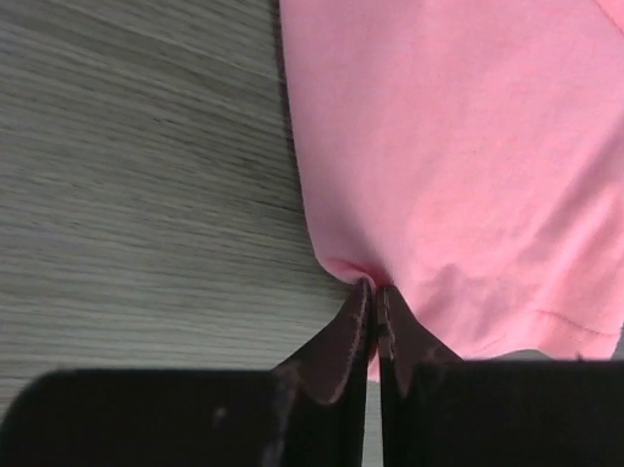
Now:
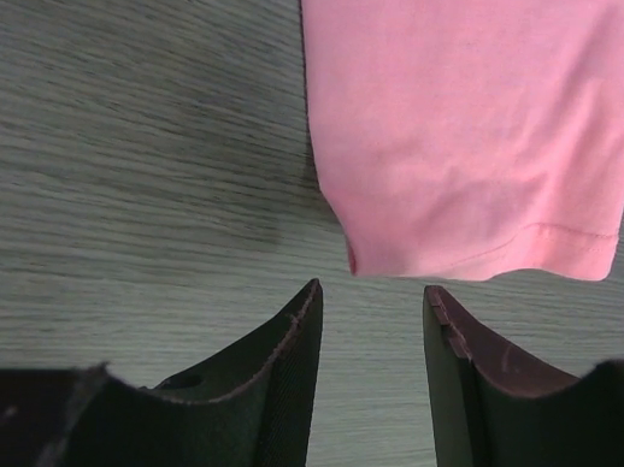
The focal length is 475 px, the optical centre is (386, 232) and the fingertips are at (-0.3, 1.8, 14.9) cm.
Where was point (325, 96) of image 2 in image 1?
[322, 205]
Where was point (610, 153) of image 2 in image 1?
[621, 257]
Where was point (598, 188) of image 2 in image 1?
[604, 288]
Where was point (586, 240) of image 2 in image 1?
[585, 335]
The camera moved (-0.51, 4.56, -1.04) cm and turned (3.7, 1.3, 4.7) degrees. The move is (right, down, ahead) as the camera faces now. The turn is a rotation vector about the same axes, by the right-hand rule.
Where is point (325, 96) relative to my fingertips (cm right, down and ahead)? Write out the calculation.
Same point in image 1: (322, 205)
Lens distortion: small
With the camera's turn undone = (322, 205) rotated by (-3.7, -1.3, -4.7) degrees = (310, 241)
Disparity in y = 241 - 96 = 145 px
Pixels from centre = 241 - 232 = 9 px
Depth = (focal length * move down - pixels from centre * move ahead) / disparity = (475 * 4.56 - 9 * (-1.04)) / 145 = (2166 - (-9.36)) / 145 = 2175.36 / 145 = 15.0 cm
Right of the camera = (x - centre x) * depth / focal length = (325 - 386) * 15.0 / 475 = -1.9 cm
Down from the camera = (y - centre y) * depth / focal length = (96 - 232) * 15.0 / 475 = -4.3 cm
Offset = (right, down, depth) - fingertips = (-1.9, -4.3, 15.0) - (-0.3, 1.8, 14.9) = (-1.6, -6.1, 0.1) cm
Between the fingers? no
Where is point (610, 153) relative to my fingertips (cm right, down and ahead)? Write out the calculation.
Same point in image 1: (621, 257)
Lens distortion: small
With the camera's turn undone = (621, 257) rotated by (-3.7, -1.3, -4.7) degrees = (611, 269)
Disparity in y = 269 - 153 = 116 px
Pixels from centre = 269 - 232 = 37 px
Depth = (focal length * move down - pixels from centre * move ahead) / disparity = (475 * 4.56 - 37 * (-1.04)) / 116 = (2166 - (-38.48)) / 116 = 2204.48 / 116 = 19.0 cm
Right of the camera = (x - centre x) * depth / focal length = (610 - 386) * 19.0 / 475 = 9.0 cm
Down from the camera = (y - centre y) * depth / focal length = (153 - 232) * 19.0 / 475 = -3.2 cm
Offset = (right, down, depth) - fingertips = (9.0, -3.2, 19.0) - (-0.3, 1.8, 14.9) = (9.3, -5.0, 4.1) cm
Between the fingers? no
